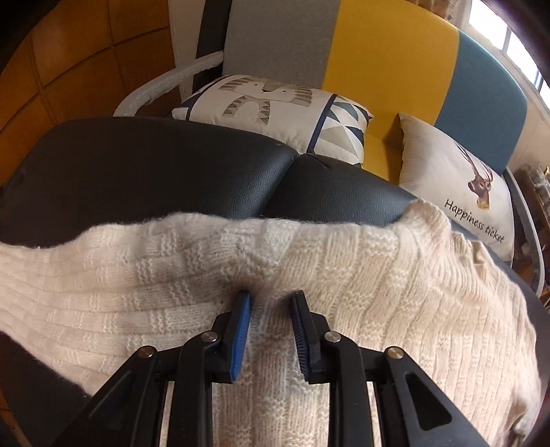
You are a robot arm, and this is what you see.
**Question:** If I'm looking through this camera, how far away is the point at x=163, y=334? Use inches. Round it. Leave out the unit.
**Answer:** 4

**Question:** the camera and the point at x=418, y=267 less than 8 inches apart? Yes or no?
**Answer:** Yes

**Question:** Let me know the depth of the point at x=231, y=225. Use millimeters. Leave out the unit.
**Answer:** 130

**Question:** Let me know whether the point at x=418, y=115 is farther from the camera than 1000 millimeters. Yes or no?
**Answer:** No

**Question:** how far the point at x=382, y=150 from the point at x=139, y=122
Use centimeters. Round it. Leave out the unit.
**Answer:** 61

